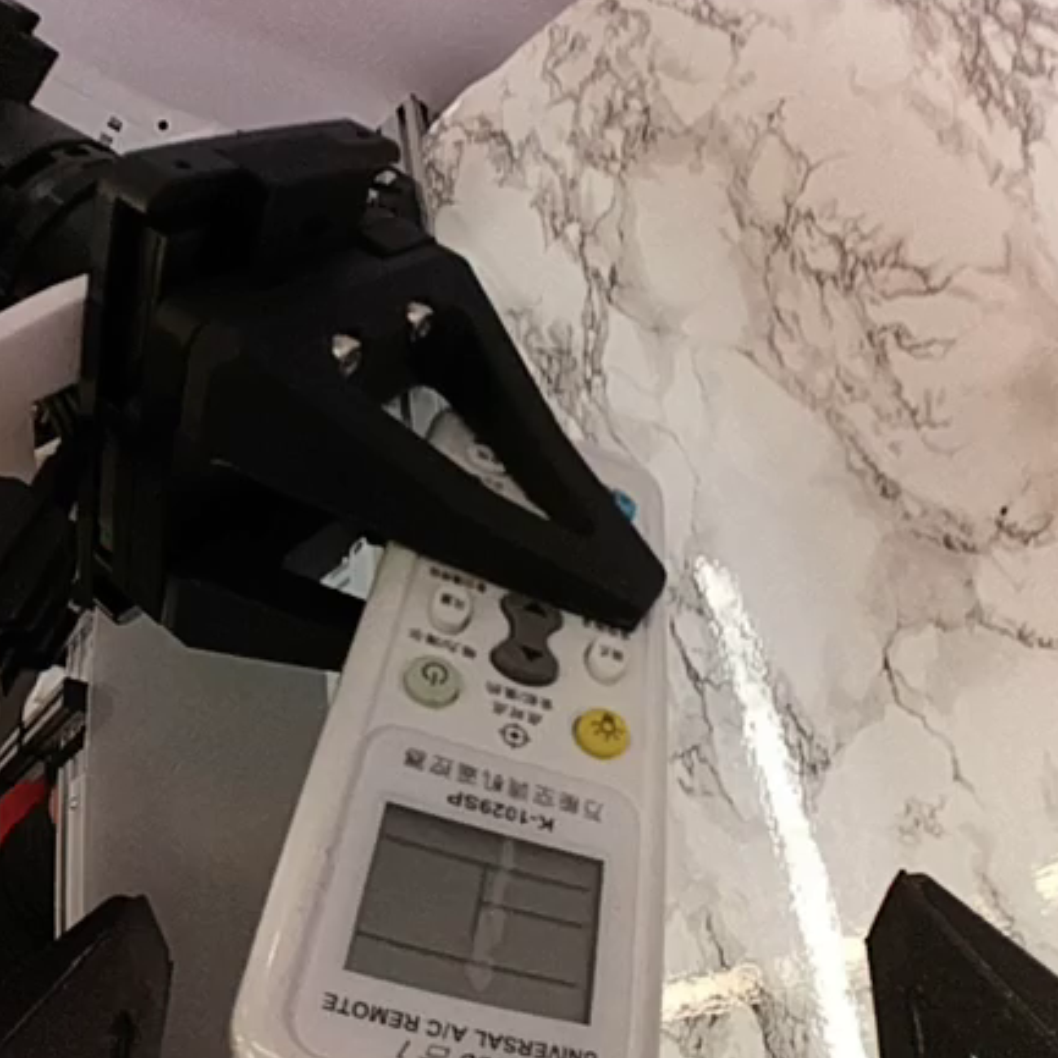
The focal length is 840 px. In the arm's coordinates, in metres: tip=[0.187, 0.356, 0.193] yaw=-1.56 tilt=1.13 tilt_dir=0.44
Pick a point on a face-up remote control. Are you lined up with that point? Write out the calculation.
Face-up remote control: pixel (460, 946)
Where the gripper would land, going straight down: (522, 945)
Offset right in the picture ≈ 0.004 m
Offset up in the picture ≈ 0.000 m
Picture right, in the arm's axes = (cos(yaw), sin(yaw)) = (cos(-1.56), sin(-1.56)) = (0.011, -1.000)
Picture up, in the arm's axes = (-sin(yaw), cos(yaw)) = (1.000, 0.011)
Move = offset right · picture right + offset up · picture up = 0.004 · (0.011, -1.000) + 0.000 · (1.000, 0.011) = (0.000, -0.004) m
Goal = tip + move = (0.187, 0.356) + (0.000, -0.004) = (0.187, 0.352) m
Length of the move = √(0.000² + (-0.004)²) = 0.004 m
Lined up (within 0.02 m)? 0.004 < 0.02, so yes
